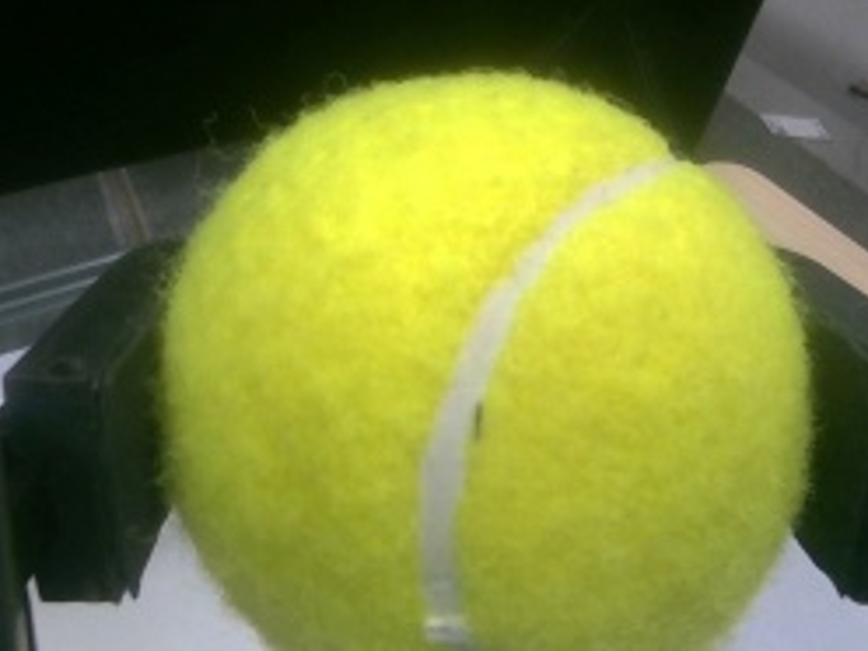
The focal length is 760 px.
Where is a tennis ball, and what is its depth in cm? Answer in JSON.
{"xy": [488, 397], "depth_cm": 6.2}
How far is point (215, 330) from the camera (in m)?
0.070
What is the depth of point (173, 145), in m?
1.328
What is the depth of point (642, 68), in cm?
136.0
